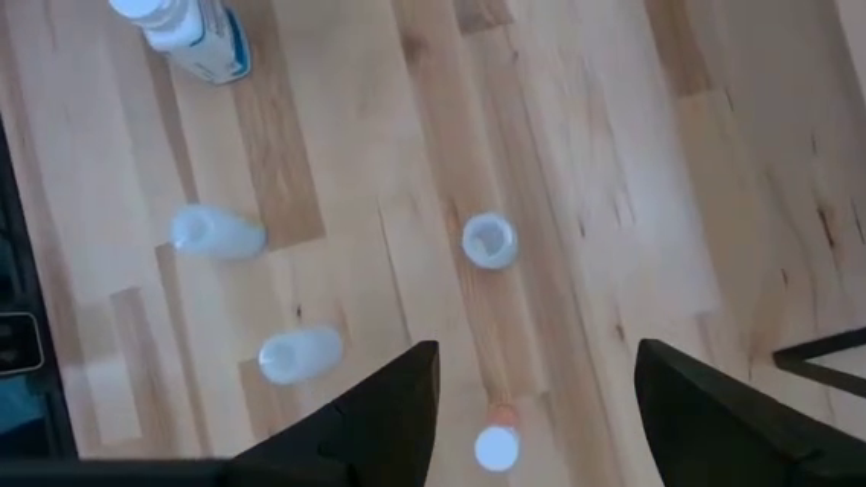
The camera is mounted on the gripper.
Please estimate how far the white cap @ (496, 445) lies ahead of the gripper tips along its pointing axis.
143 millimeters
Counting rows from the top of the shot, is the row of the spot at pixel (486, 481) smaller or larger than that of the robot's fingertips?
larger
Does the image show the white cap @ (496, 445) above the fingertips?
no
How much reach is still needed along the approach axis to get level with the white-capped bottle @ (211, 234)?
205 millimeters
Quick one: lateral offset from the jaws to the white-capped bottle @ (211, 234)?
189 millimeters to the left
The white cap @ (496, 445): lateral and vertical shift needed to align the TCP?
9 millimeters to the left and 138 millimeters down
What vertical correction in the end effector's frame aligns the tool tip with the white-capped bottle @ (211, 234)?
28 millimeters down
